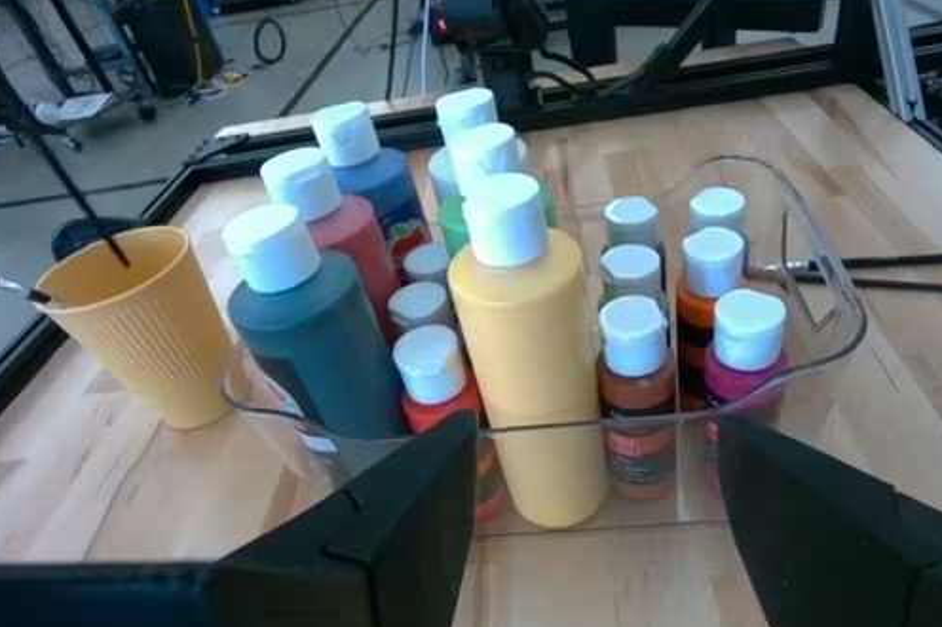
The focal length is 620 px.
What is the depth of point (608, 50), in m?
0.875
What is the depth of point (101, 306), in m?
0.308
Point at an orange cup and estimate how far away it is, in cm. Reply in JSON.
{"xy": [130, 335], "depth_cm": 32.8}
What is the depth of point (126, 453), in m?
0.375
